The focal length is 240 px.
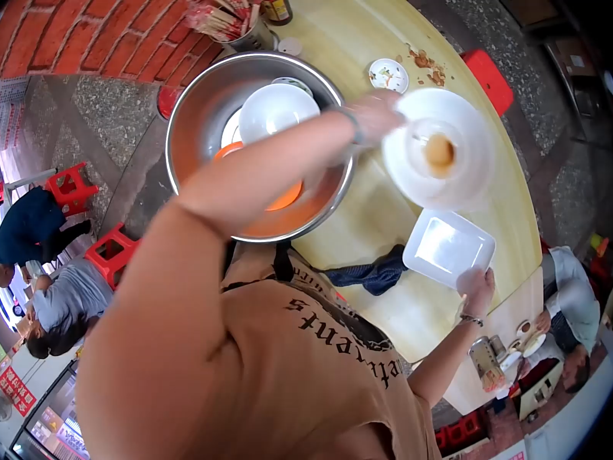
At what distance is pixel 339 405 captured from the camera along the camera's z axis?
0.15m

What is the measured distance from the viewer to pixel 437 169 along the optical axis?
310mm

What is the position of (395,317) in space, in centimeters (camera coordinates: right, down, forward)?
(29.9, 28.6, 70.3)

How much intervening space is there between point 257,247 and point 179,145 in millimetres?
326

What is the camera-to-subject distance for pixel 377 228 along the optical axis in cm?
57.3

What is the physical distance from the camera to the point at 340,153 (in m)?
0.25

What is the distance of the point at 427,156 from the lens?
307 millimetres

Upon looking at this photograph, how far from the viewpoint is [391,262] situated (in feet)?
1.94

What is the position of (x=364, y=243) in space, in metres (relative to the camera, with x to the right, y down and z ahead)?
(0.151, 0.034, 0.596)

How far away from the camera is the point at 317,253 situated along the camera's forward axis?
24.49 inches

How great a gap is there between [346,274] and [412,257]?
23.7 centimetres

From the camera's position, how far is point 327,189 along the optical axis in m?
0.48

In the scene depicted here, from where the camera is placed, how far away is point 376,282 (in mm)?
611

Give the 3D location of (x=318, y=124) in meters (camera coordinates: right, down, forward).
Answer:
(0.014, -0.113, 0.236)
